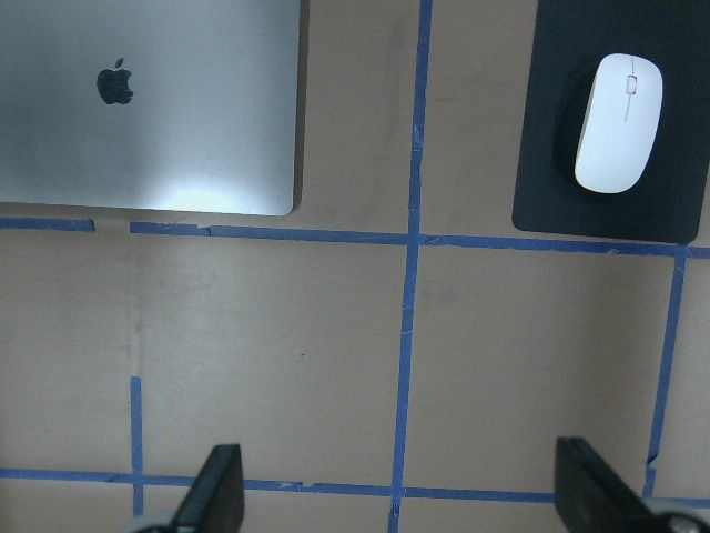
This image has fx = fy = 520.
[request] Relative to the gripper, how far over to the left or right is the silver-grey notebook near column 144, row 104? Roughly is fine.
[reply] Approximately 19 cm to the left.
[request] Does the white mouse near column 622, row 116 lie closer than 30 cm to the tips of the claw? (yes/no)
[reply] no
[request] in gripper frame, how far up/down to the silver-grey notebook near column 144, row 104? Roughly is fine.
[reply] Shift 16 cm up.
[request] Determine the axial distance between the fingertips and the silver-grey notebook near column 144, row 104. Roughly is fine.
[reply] The silver-grey notebook near column 144, row 104: 29 cm.
